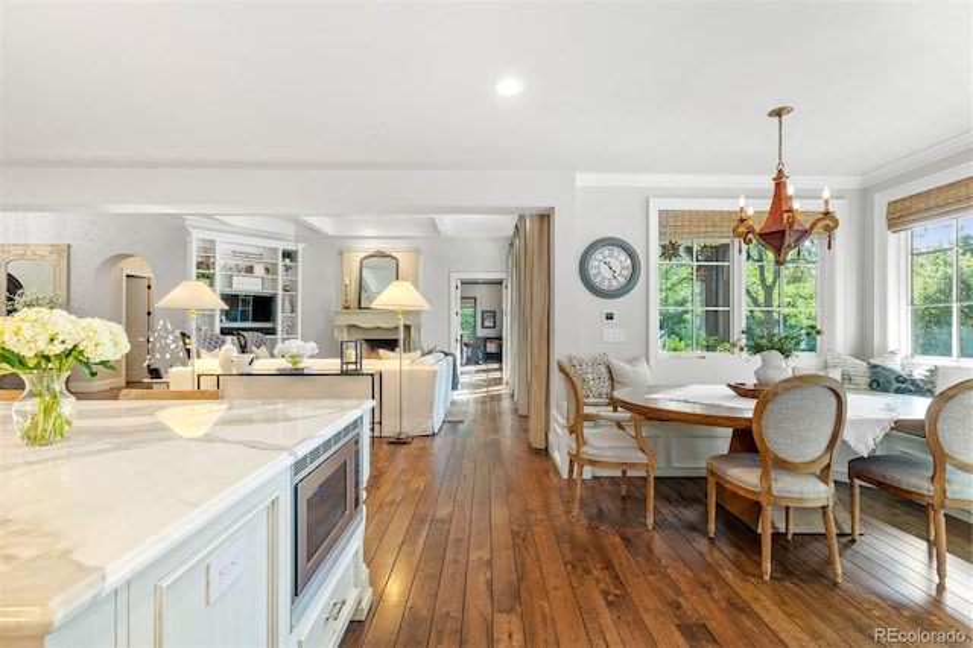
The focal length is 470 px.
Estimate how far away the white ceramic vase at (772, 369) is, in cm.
286.9
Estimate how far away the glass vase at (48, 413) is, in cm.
128.1
